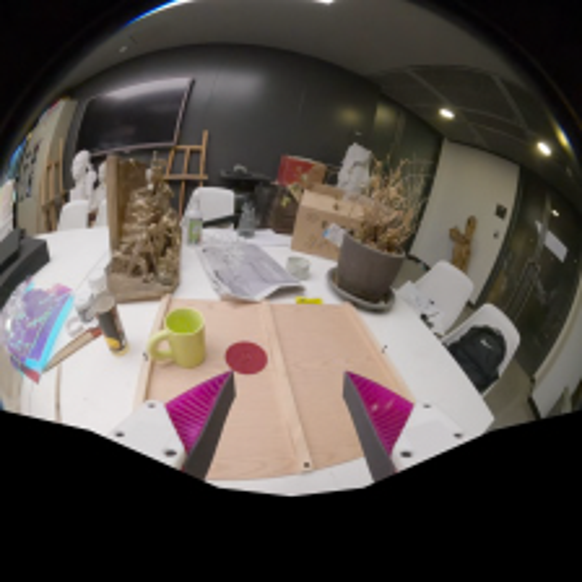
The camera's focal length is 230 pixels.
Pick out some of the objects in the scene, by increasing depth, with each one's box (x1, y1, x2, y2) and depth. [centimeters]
dark cylindrical can: [94, 294, 130, 356], 30.2 cm
wooden board: [135, 299, 413, 481], 35.0 cm
yellow-green mug: [148, 309, 205, 369], 42.5 cm
red round coaster: [226, 343, 268, 374], 46.0 cm
brown carved sculpture: [112, 156, 182, 286], 52.8 cm
newspaper: [200, 242, 304, 301], 74.6 cm
cardboard box: [291, 190, 364, 260], 92.3 cm
white chair: [413, 260, 473, 333], 132.0 cm
white chair: [195, 187, 234, 223], 162.8 cm
wooden easel: [164, 130, 208, 218], 192.4 cm
cardboard box: [278, 156, 327, 187], 194.8 cm
brown carved sculpture: [449, 216, 478, 273], 270.8 cm

